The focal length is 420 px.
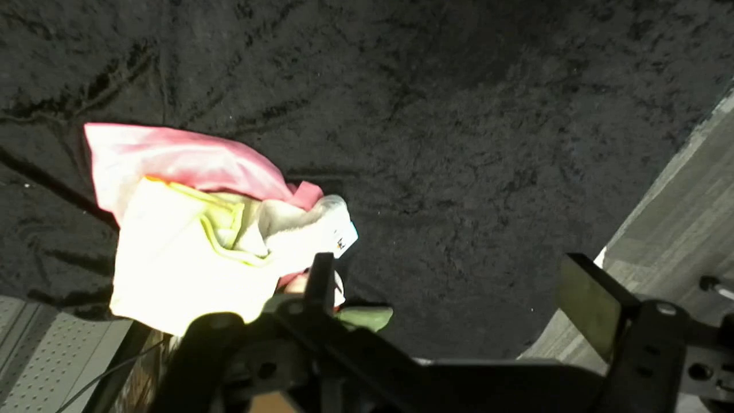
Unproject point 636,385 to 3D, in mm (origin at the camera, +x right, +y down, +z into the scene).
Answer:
(51, 33, 80)

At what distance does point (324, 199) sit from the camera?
0.499 m

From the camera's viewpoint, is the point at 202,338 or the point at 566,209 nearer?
the point at 202,338

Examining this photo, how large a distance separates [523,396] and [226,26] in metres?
0.420

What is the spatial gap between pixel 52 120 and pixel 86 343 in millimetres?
980

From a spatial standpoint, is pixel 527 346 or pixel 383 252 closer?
pixel 383 252

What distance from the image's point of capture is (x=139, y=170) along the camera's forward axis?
1.518 ft

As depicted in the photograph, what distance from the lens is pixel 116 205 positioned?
49.0cm

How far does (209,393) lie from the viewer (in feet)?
0.272

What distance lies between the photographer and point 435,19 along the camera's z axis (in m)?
0.404

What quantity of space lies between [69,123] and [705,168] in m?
1.880

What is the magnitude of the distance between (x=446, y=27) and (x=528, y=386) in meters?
0.386

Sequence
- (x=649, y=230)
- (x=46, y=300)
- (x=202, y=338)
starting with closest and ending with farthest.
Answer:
(x=202, y=338) → (x=46, y=300) → (x=649, y=230)

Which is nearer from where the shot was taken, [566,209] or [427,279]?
[566,209]

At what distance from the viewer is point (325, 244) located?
488mm

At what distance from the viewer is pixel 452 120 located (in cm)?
46.2

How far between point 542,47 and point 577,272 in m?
0.344

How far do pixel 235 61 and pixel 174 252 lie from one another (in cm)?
21.1

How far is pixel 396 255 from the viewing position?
573 millimetres

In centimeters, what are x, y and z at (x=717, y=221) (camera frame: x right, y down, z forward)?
(137.4, 4.8, 166.2)

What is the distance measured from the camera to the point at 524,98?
450 millimetres

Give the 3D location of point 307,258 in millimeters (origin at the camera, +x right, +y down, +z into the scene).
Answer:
(-70, 56, 477)

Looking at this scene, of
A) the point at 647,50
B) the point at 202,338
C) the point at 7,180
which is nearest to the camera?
the point at 202,338
